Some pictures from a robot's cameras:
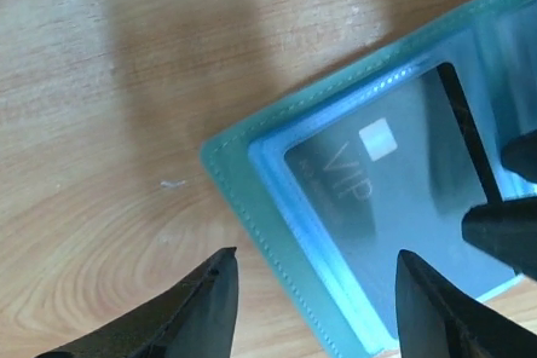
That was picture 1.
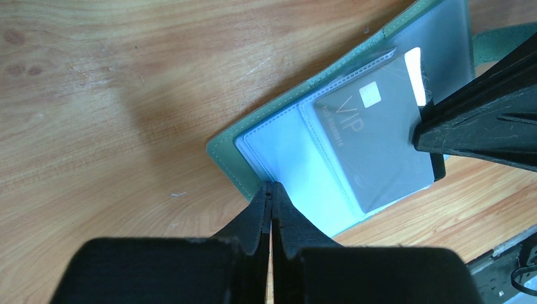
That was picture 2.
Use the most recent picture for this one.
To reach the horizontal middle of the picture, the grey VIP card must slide left.
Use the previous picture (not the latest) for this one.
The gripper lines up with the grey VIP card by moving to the right.
